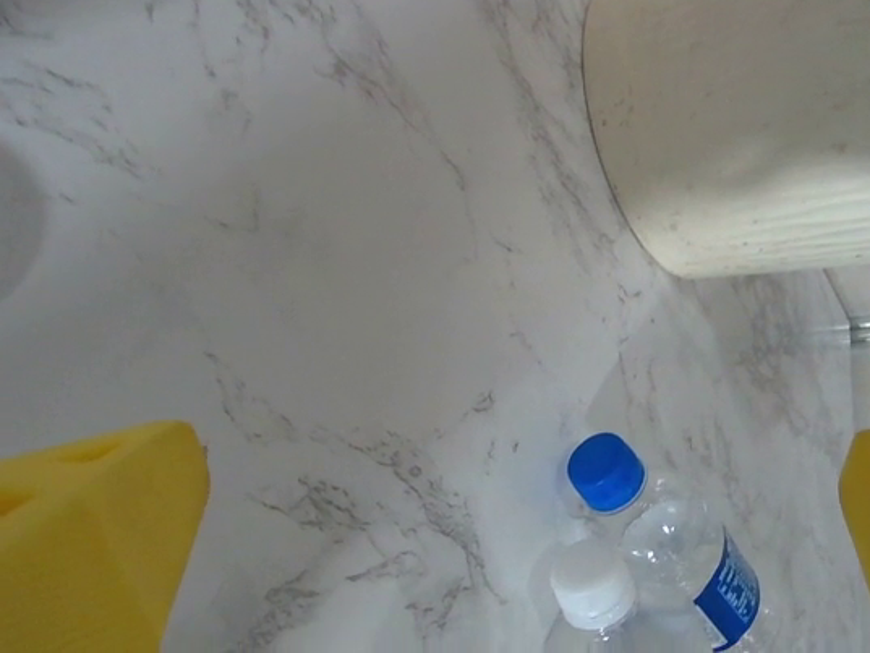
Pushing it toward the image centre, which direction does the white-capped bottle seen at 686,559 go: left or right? left
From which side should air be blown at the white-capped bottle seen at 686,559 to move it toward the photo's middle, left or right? right
